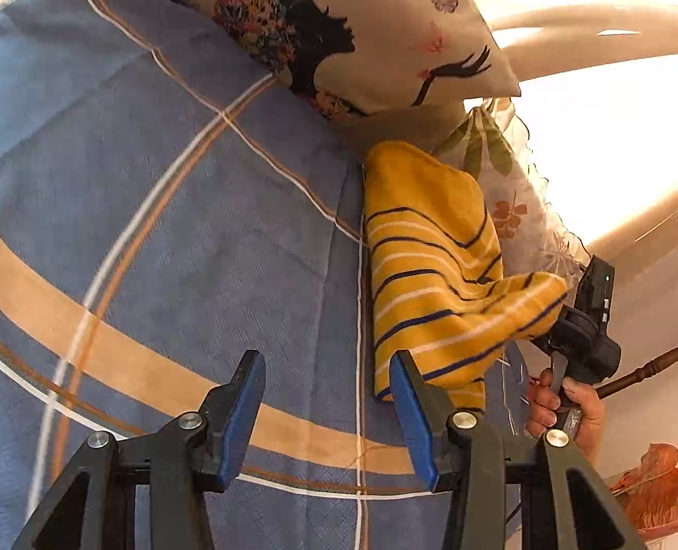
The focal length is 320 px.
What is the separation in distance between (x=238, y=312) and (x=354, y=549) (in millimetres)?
175

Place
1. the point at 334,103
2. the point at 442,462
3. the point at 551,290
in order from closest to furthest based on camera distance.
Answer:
the point at 442,462 < the point at 551,290 < the point at 334,103

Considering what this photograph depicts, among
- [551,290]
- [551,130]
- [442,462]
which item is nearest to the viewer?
[442,462]

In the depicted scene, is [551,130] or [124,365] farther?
[551,130]

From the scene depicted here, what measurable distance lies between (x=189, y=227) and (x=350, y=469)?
0.188 metres

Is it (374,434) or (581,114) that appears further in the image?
(581,114)

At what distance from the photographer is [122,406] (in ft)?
0.354

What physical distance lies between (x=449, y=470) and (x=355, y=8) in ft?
1.062

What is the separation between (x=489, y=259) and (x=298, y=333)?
23.3cm

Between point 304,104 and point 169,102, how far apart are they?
0.191 meters

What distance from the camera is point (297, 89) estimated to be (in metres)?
0.328

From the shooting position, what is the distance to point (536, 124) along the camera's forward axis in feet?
1.288

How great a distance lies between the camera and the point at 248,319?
186mm

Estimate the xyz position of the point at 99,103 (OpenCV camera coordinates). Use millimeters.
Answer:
(-152, -110, 142)

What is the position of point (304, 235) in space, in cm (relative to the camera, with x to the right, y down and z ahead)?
(-2.8, -3.3, 26.1)

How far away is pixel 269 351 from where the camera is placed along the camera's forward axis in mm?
188

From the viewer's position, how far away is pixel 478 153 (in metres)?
0.396

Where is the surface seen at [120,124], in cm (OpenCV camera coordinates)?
(-13.7, -9.5, 15.4)

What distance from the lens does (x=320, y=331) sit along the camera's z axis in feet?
0.754

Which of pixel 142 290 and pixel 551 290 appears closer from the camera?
pixel 142 290

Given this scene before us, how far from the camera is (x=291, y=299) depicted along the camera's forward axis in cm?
22.1

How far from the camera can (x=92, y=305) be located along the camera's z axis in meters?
0.114

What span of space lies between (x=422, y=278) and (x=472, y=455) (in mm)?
211
